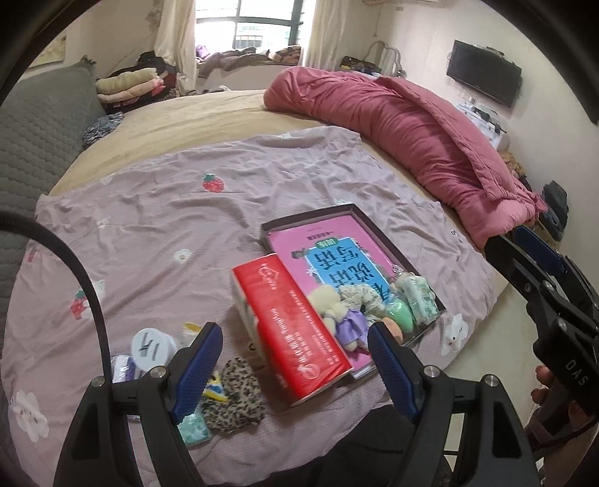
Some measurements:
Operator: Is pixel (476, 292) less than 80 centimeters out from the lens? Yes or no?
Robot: yes
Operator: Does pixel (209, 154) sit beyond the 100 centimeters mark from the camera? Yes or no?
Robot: no
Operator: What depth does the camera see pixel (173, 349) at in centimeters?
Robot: 20.3 centimeters, roughly.
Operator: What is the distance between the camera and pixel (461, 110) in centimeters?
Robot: Maybe 135.2 centimeters.
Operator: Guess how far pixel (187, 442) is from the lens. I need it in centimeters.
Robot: It's 18.8 centimeters away.
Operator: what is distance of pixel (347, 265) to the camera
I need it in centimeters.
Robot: 41.6 centimeters from the camera.
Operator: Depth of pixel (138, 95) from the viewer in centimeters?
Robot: It's 106.3 centimeters away.
